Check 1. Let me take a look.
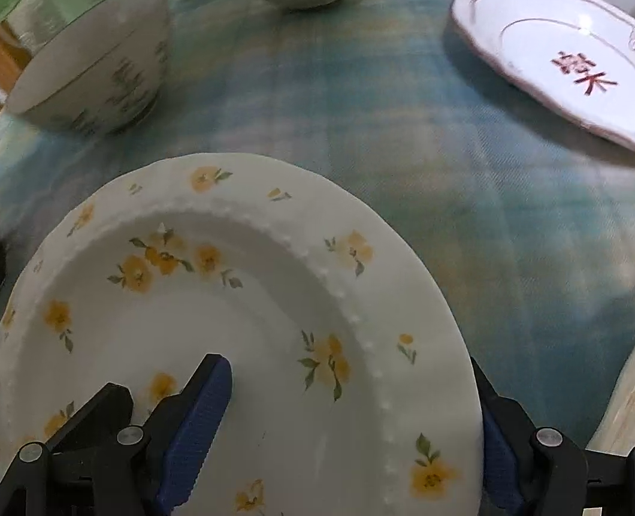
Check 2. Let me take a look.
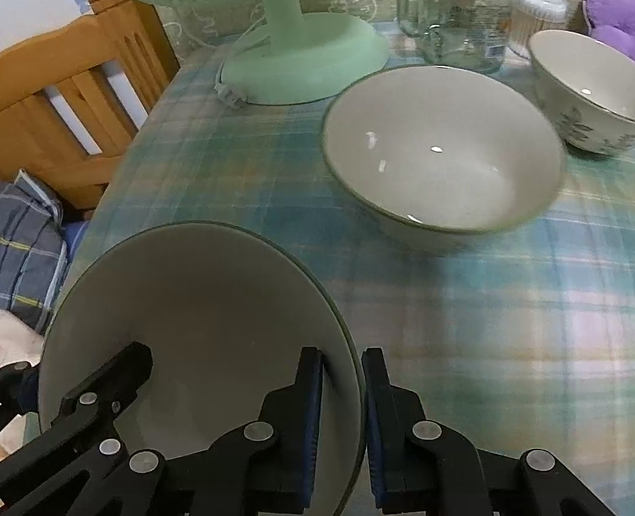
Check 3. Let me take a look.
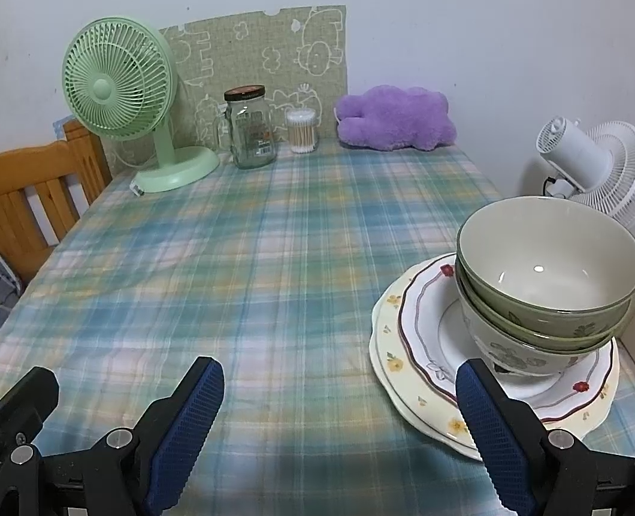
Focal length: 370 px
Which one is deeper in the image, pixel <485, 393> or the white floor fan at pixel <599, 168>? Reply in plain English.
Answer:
Of the white floor fan at pixel <599, 168> and pixel <485, 393>, the camera is farther from the white floor fan at pixel <599, 168>.
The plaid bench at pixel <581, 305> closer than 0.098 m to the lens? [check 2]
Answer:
No
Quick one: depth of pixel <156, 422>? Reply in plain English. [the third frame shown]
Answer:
The range from the camera to pixel <156, 422> is 0.079 m.
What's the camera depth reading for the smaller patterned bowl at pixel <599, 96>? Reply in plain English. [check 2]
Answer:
The distance from the camera to the smaller patterned bowl at pixel <599, 96> comes out to 0.219 m.
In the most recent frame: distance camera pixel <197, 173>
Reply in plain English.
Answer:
Looking through the camera, pixel <197, 173> is about 0.620 m away.
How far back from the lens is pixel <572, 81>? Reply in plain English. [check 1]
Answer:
Pixel <572, 81> appears at a camera distance of 0.159 m.
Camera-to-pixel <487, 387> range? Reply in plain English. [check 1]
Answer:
The camera is separated from pixel <487, 387> by 0.089 m.
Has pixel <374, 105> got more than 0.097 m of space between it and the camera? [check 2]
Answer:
Yes
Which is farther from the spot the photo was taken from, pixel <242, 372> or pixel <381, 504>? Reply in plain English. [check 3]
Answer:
In terms of distance to the camera, between pixel <242, 372> and pixel <381, 504> the larger belongs to pixel <242, 372>.
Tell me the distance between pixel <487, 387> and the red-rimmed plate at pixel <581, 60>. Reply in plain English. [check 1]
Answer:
The red-rimmed plate at pixel <581, 60> lies at a distance from pixel <487, 387> of about 0.218 m.
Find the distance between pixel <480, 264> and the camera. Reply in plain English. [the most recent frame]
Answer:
The camera depth at pixel <480, 264> is 0.220 m.
